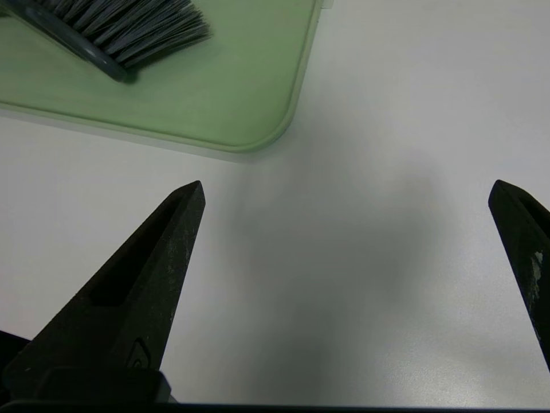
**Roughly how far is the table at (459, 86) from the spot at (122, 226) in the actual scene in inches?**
8.9 in

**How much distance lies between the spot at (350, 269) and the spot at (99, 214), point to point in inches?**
6.6 in

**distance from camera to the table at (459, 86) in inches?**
8.2 in

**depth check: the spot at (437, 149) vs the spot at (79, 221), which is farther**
the spot at (79, 221)

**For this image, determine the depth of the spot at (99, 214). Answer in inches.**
10.0 in

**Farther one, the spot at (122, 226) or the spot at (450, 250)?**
the spot at (122, 226)

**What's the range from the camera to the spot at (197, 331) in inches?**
8.8 in

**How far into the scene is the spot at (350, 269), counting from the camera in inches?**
8.2 in

